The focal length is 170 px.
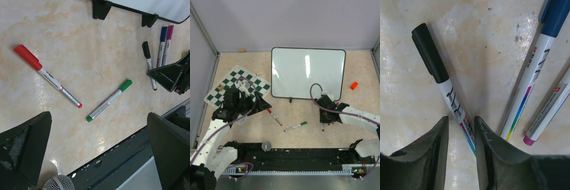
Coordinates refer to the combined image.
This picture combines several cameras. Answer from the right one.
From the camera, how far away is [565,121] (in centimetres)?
15.0

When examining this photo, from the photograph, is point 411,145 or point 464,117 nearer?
point 411,145

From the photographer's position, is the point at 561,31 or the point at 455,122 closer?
the point at 561,31

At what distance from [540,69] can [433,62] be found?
7.9 cm

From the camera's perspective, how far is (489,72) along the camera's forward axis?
133mm

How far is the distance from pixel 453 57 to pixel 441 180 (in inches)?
3.31

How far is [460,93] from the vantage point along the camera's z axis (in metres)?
0.141

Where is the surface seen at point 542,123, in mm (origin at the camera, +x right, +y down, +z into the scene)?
(54, 23, 139)

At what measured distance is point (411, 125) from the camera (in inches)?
6.13

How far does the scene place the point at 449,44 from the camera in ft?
0.410

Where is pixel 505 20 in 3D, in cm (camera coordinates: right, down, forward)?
(2.0, -5.1, 11.8)

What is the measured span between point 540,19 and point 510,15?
0.020 metres

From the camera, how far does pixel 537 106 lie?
143 millimetres

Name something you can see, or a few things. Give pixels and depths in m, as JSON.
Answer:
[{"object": "black marker", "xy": [431, 55], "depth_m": 0.119}, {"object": "blue marker", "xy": [535, 75], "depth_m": 0.124}]

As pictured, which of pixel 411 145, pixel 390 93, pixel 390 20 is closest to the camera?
pixel 411 145

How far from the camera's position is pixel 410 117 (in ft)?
0.499

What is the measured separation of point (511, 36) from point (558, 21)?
0.030 metres

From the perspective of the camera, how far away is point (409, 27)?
0.396ft
